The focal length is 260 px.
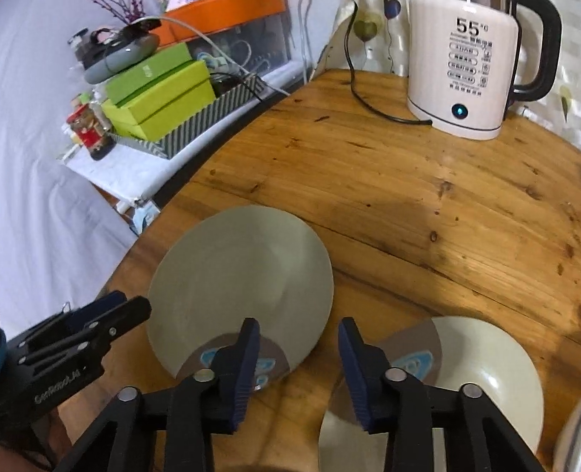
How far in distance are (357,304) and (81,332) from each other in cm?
18.4

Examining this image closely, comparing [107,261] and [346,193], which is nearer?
[346,193]

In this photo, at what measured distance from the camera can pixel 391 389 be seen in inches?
2.61

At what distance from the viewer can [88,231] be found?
0.820 m

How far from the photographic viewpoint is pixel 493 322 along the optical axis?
0.139 meters

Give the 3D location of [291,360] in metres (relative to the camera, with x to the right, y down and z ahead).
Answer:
(0.000, 0.073, 0.142)

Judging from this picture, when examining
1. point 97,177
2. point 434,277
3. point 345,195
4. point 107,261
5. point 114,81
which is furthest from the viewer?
point 107,261

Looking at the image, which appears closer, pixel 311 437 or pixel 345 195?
pixel 311 437

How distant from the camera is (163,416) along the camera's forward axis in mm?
59

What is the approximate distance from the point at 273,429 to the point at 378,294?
11.6 centimetres

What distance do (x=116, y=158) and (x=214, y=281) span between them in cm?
42.3

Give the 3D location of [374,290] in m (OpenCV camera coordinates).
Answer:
(0.059, 0.038, 0.176)

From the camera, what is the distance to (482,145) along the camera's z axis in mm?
247

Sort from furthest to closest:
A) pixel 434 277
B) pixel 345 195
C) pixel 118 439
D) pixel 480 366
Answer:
pixel 345 195
pixel 434 277
pixel 480 366
pixel 118 439

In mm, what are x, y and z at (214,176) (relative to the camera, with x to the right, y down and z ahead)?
(-89, -71, 293)

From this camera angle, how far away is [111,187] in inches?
14.27

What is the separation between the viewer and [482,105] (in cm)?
21.6

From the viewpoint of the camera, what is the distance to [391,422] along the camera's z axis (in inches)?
2.31

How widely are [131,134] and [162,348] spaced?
1.312 feet

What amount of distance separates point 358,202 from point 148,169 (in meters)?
0.318

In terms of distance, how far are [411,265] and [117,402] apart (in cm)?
19.4

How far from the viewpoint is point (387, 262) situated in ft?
0.611

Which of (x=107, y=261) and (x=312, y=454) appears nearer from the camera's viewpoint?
(x=312, y=454)
